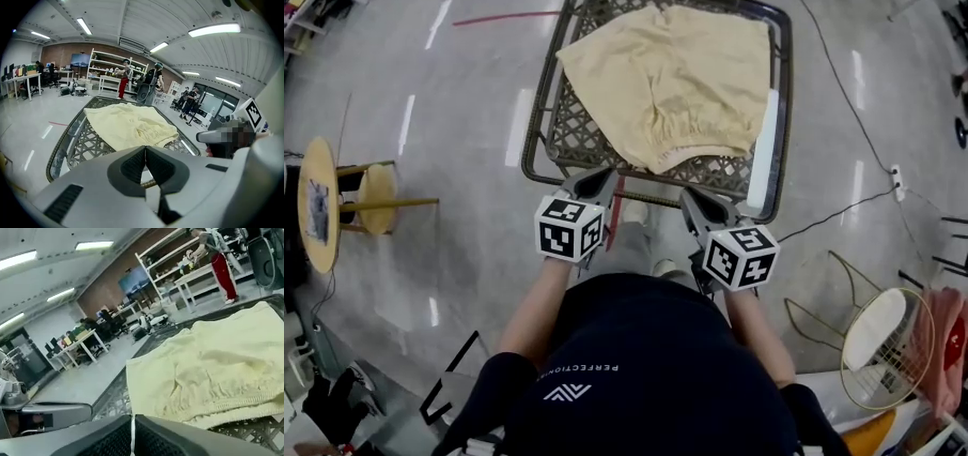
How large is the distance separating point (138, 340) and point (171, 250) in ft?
9.143

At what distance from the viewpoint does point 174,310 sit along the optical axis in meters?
3.623

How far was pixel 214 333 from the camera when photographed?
37.8 centimetres

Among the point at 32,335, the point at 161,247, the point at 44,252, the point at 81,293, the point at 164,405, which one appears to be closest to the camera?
the point at 164,405

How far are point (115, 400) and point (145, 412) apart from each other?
0.182 m

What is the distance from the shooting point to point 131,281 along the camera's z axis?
4.368m

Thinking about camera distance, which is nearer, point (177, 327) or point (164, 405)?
point (164, 405)

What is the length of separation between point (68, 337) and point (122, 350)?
1.523 metres

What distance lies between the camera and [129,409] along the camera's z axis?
339 millimetres

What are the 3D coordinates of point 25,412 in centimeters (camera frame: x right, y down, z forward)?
(-14.7, 8.8, 12.7)

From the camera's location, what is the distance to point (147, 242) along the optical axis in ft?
12.344

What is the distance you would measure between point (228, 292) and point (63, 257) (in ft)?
12.159

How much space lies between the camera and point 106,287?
17.416 feet

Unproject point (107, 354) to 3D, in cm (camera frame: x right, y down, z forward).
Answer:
(-94.2, 32.8, 361.5)

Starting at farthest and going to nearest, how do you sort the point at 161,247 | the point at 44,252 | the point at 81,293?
the point at 81,293 > the point at 161,247 > the point at 44,252

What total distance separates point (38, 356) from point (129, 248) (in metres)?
5.495

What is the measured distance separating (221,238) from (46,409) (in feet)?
9.569

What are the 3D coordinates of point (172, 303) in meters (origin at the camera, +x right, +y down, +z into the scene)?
(0.829, -1.051, 3.660)

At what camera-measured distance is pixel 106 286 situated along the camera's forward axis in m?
5.283

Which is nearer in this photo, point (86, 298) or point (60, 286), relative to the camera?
point (60, 286)

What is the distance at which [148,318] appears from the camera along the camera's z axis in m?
3.513

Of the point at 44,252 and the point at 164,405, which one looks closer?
the point at 164,405

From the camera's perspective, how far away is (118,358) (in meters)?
2.861
